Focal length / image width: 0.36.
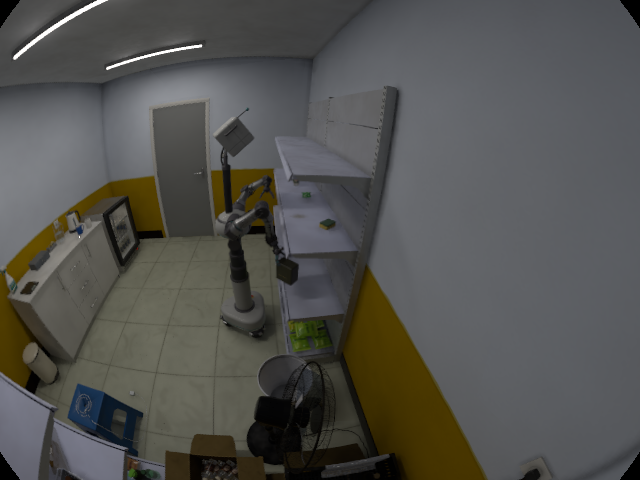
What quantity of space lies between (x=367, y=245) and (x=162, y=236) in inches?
133.68

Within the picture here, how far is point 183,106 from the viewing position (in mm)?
2311

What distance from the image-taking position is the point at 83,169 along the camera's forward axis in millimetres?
1789

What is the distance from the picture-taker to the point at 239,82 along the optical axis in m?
2.349

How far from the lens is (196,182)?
2.887 m

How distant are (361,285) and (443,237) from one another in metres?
0.747

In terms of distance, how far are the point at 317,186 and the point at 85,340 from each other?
295.6 centimetres

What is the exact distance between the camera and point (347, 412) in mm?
1370

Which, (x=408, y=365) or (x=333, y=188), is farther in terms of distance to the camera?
(x=333, y=188)

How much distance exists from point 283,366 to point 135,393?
131.7 cm

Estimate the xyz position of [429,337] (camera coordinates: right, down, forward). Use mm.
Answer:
(396, 352, 721)

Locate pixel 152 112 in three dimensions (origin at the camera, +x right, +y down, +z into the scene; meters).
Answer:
(-2.253, -1.715, 2.203)

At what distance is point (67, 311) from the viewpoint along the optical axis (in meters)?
1.147

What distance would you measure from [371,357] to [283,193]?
142.7 cm

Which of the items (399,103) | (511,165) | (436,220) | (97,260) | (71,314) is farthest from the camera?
(97,260)

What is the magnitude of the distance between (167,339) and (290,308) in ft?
4.366

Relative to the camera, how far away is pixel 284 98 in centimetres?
259.5

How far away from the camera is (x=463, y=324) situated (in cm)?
56.7

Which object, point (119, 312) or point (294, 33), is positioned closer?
point (294, 33)

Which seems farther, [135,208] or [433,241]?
[135,208]

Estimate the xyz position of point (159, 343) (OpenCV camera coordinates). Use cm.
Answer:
(-148.3, 95.6, 162.9)

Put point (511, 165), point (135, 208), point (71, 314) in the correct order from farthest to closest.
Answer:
point (135, 208)
point (71, 314)
point (511, 165)

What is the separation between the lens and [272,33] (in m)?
1.469
